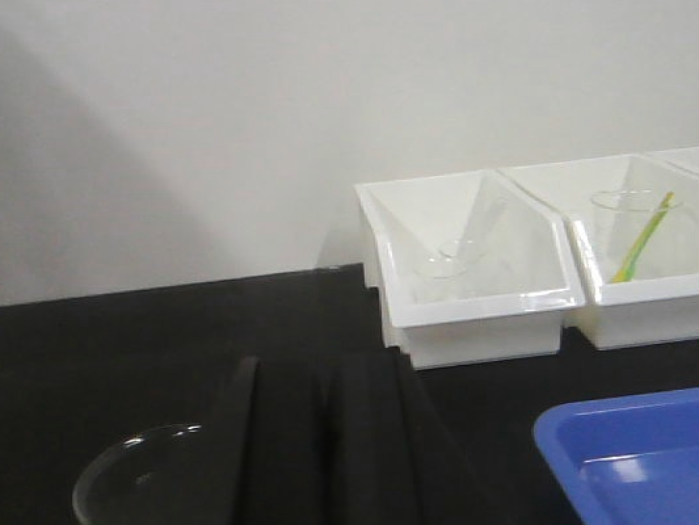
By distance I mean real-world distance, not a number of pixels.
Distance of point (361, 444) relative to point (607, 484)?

The Euclidean distance from point (607, 484) to point (361, 444) measures 37.8 centimeters.

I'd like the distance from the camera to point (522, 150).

Point (522, 150) appears at a camera distance of 77.4 centimeters.

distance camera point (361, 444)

Point (361, 444) has a depth from the camera of 8.8 centimeters.

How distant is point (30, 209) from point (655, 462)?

Taking depth into account, point (655, 462) and point (30, 209) are 66.5 centimeters apart.

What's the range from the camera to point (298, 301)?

Looking through the camera, point (298, 301) is about 70.8 centimeters away.

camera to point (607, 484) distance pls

In camera coordinates, point (607, 484) has a depth of 41.5 centimeters.

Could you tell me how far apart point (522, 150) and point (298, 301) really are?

The distance separating point (522, 150) and point (298, 301) is roughly 31.9 centimeters.

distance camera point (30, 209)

As far as I can tell, point (30, 209) is 73.9 centimeters from the camera.

